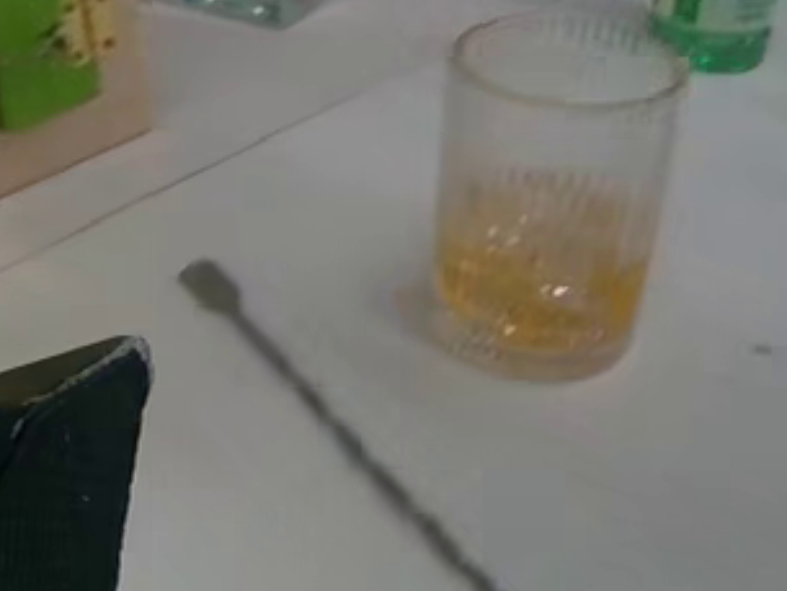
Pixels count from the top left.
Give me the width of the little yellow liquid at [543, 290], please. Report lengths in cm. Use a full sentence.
Side to side, the width of the little yellow liquid at [543, 290] is about 6.5cm.

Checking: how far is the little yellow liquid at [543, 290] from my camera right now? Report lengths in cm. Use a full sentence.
Looking through the camera, the little yellow liquid at [543, 290] is about 30.4cm away.

